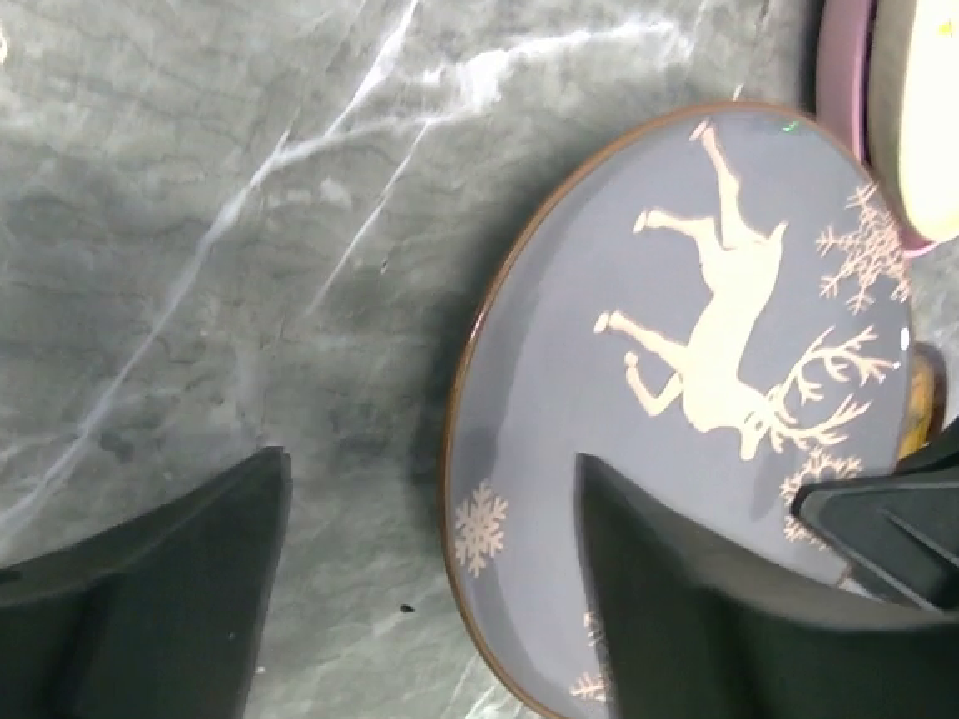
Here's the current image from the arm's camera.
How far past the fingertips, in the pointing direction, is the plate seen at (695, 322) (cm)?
7.4 centimeters
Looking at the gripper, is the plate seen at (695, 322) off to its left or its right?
right
